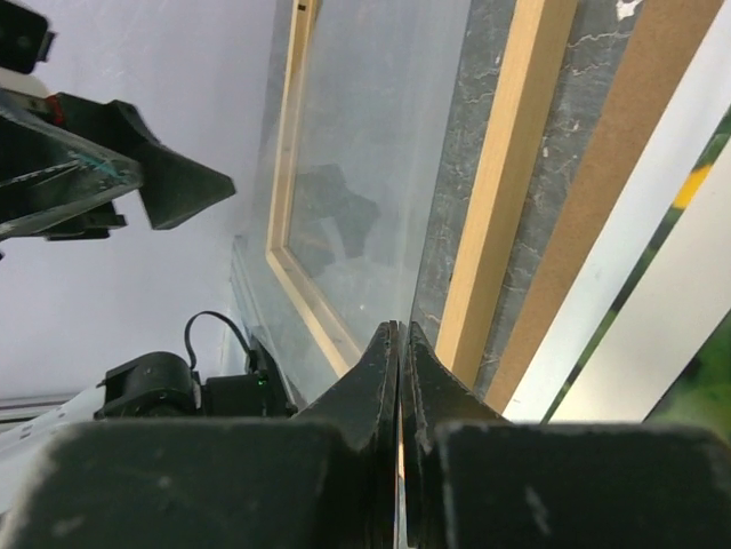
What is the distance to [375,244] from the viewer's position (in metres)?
0.32

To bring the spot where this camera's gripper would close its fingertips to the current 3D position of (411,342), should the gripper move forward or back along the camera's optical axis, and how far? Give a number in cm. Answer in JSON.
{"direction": "back", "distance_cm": 2.8}

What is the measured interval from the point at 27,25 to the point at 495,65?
31.1 cm

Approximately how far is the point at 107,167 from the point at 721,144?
0.907 feet

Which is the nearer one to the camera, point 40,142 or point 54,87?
point 40,142

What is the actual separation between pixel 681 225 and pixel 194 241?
0.71 metres

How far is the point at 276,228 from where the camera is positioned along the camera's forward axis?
0.50 meters

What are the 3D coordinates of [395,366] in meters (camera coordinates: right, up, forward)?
(0.007, -0.019, 0.105)

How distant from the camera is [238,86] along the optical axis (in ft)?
2.15

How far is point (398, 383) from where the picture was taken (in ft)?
0.31

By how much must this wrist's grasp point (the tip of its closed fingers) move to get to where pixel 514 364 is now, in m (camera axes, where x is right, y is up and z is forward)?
(0.048, -0.018, 0.042)

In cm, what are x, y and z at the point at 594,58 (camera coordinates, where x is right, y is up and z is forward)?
(7.7, 7.2, 16.0)

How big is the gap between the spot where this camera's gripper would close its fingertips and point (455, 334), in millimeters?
66

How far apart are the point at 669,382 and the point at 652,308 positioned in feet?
0.07

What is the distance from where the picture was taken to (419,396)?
0.285 feet

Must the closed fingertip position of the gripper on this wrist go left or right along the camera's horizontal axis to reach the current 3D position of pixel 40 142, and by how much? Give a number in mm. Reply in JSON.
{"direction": "left", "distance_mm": 186}

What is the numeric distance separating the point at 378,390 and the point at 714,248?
0.320 feet

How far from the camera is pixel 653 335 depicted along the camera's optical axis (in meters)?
0.14

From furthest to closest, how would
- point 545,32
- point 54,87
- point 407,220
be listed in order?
1. point 54,87
2. point 407,220
3. point 545,32

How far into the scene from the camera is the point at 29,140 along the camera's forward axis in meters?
0.28

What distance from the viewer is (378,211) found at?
312mm

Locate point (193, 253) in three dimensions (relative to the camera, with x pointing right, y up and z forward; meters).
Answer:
(-0.254, 0.031, 0.756)

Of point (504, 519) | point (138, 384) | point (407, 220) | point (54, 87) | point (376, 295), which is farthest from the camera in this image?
point (54, 87)

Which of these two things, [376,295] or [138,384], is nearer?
[376,295]

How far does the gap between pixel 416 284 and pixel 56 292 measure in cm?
64.0

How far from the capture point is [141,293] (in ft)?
2.49

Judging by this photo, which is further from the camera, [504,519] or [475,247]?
[475,247]
